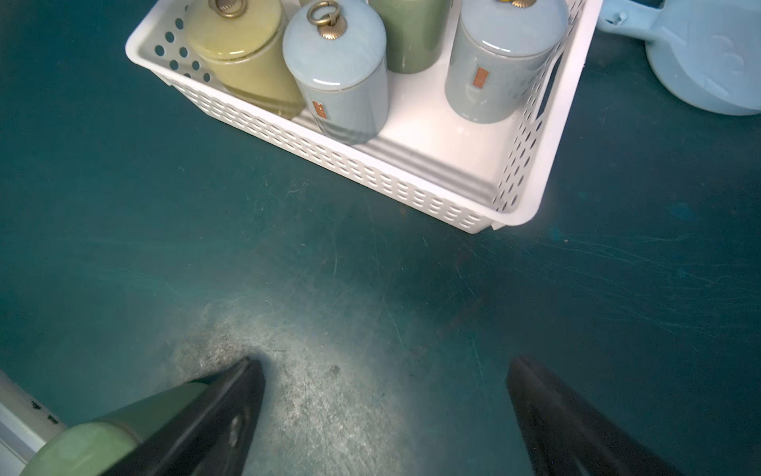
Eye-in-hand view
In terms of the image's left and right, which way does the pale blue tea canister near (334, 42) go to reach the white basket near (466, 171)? right
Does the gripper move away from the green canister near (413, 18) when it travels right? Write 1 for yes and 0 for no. 0
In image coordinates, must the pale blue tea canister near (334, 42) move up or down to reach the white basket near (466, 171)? down
